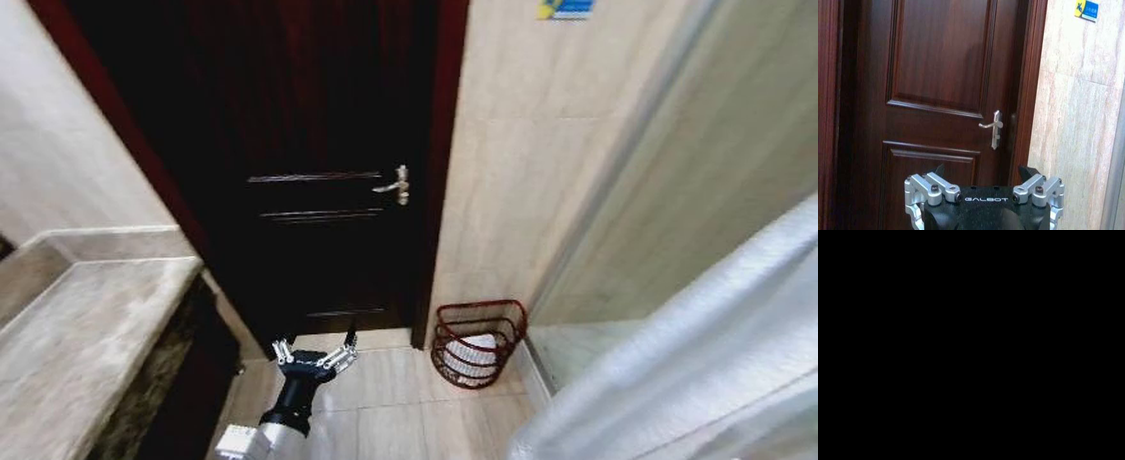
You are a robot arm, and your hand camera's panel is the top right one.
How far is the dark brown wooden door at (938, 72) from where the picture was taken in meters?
0.760 meters
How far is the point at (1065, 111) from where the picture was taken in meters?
0.787 meters
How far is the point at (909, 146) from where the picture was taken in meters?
0.761 meters
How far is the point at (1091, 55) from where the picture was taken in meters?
0.797 meters
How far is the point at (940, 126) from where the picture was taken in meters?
0.780 meters
